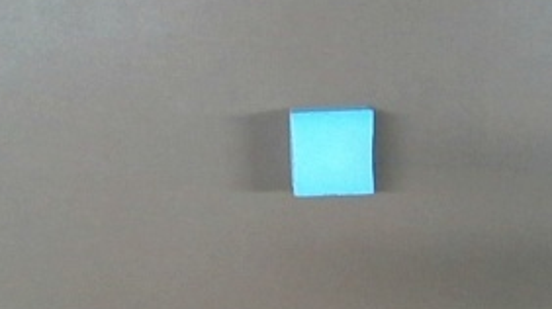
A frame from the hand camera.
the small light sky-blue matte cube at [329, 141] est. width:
59 millimeters
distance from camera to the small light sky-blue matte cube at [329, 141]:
550 millimeters
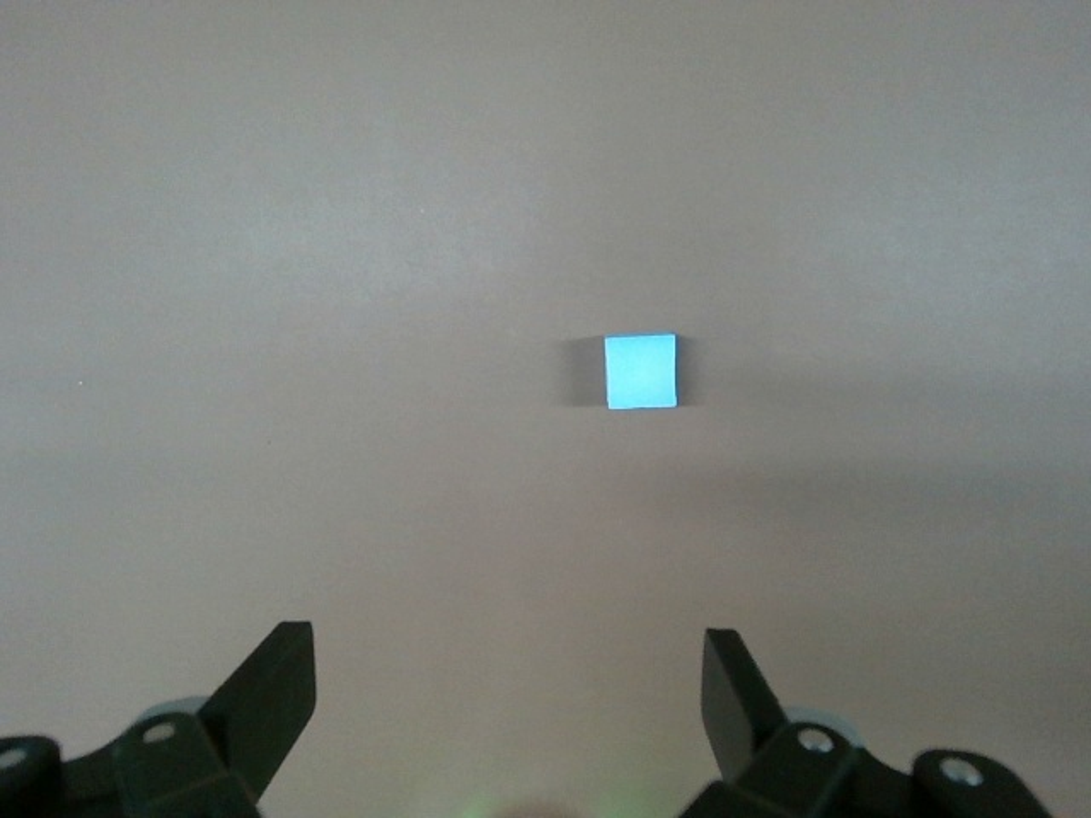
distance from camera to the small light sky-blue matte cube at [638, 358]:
561 millimeters
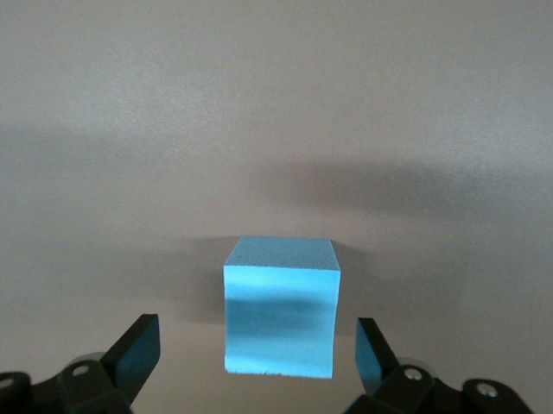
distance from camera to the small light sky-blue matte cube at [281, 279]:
167 millimeters
